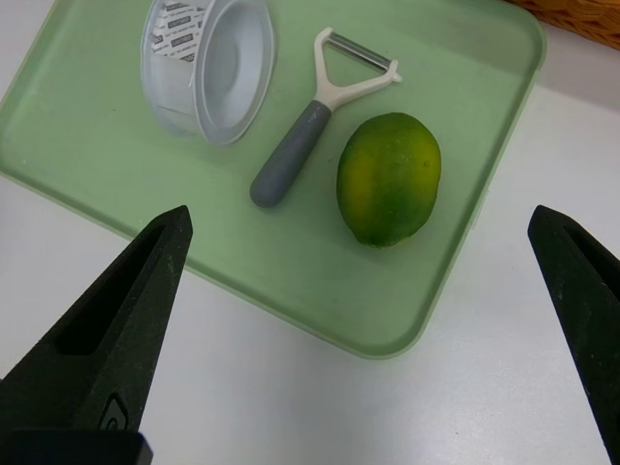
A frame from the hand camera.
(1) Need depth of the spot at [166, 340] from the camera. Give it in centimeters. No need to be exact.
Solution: 33 centimeters
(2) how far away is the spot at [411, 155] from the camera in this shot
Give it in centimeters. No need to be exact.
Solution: 25 centimeters
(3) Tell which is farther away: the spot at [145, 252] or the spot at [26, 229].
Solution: the spot at [26, 229]
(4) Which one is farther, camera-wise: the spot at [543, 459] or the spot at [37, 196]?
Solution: the spot at [37, 196]
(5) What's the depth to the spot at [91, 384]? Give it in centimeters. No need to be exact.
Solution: 7 centimeters
